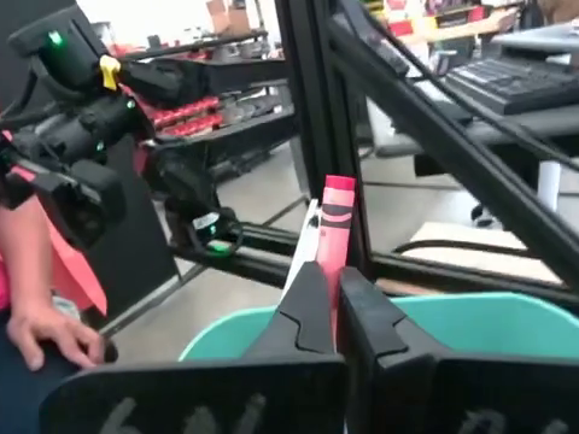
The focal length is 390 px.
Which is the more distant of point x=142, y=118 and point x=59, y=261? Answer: point x=59, y=261
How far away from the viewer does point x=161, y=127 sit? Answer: approximately 49.6 centimetres
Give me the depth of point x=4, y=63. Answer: approximately 129.3 centimetres
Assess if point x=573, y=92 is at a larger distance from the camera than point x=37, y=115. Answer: yes
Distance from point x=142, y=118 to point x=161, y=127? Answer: approximately 5.9 centimetres
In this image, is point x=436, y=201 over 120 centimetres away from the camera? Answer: yes
